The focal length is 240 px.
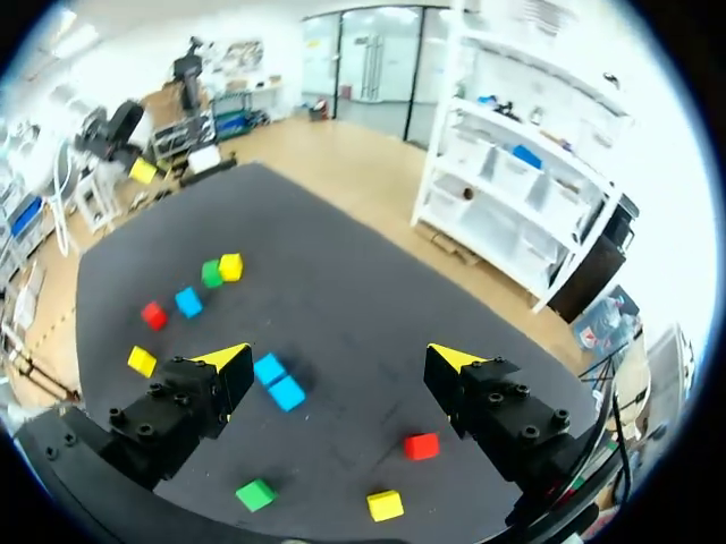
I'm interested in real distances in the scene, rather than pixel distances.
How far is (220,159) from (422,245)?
2103 mm

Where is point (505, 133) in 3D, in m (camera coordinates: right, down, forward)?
(1.102, -0.902, 1.206)

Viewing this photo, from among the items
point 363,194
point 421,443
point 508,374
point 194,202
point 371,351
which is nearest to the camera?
point 508,374

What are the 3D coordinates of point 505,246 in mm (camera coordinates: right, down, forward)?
(1125, -118, 1425)

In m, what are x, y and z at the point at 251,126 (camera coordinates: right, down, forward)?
(-1.535, -2.218, 3.208)

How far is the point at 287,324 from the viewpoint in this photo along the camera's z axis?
13.15 inches

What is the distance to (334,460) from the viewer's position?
0.207 meters

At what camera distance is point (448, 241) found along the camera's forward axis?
5.213 ft

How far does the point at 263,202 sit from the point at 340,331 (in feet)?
1.240

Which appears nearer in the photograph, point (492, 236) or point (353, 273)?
point (353, 273)

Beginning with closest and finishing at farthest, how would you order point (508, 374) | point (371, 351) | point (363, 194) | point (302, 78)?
point (508, 374), point (371, 351), point (363, 194), point (302, 78)

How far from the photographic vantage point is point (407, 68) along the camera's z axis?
240.5cm

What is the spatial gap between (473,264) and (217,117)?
373.6 cm

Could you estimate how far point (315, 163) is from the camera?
7.958 ft

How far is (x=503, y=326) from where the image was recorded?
1.133ft

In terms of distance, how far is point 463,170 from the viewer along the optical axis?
1231mm

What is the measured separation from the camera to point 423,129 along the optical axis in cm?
290.2

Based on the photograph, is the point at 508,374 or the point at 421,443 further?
the point at 421,443

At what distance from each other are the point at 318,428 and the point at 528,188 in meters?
1.410

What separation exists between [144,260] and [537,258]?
5.807 feet

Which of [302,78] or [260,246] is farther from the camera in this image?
[302,78]

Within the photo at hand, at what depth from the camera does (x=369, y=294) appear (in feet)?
1.256

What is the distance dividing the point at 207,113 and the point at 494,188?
343.6 cm
